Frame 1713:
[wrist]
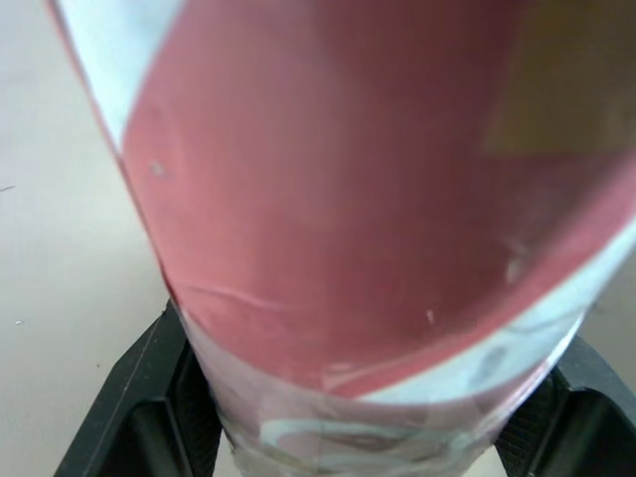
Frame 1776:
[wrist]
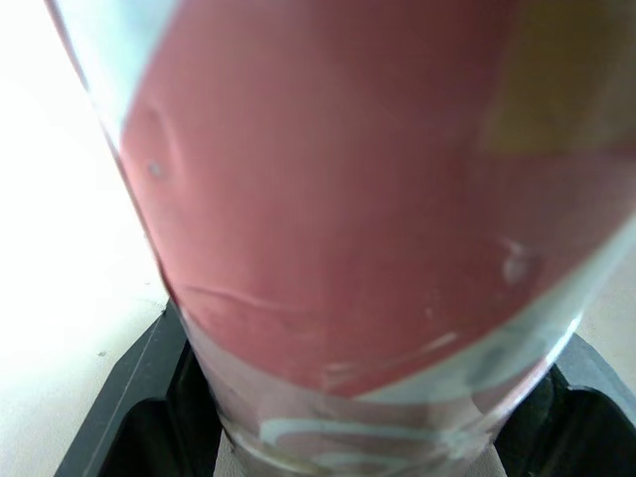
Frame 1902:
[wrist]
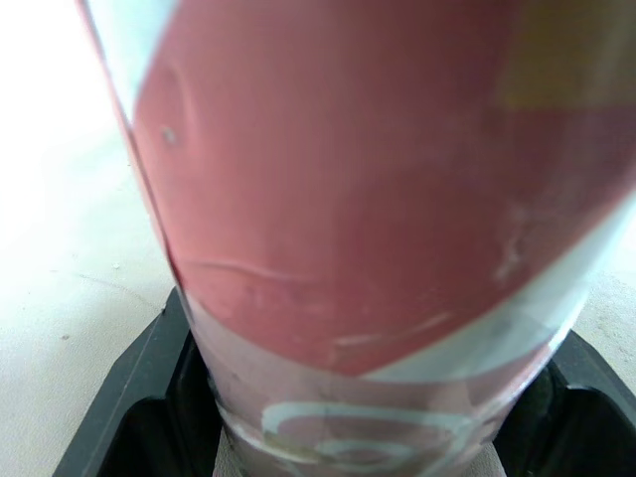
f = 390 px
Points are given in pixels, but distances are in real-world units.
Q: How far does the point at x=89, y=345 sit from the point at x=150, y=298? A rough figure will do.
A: 2 centimeters.
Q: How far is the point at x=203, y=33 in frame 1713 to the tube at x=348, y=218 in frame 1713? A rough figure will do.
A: 4 centimeters.
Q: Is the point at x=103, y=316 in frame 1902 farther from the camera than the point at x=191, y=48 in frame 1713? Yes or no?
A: Yes.
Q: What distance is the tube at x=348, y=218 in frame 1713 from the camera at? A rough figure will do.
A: 5 centimeters.
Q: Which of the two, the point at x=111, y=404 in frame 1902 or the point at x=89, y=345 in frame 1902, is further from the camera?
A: The point at x=89, y=345 in frame 1902.
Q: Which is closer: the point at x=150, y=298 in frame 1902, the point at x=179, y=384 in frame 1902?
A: The point at x=179, y=384 in frame 1902.
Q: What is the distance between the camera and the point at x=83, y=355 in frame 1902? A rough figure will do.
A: 10 centimeters.
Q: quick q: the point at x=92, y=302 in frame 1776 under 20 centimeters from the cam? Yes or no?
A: Yes.
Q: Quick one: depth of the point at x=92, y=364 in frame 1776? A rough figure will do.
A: 10 centimeters.
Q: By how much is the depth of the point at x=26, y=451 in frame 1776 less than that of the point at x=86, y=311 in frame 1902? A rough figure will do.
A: 2 centimeters.
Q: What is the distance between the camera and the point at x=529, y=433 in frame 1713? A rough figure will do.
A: 6 centimeters.
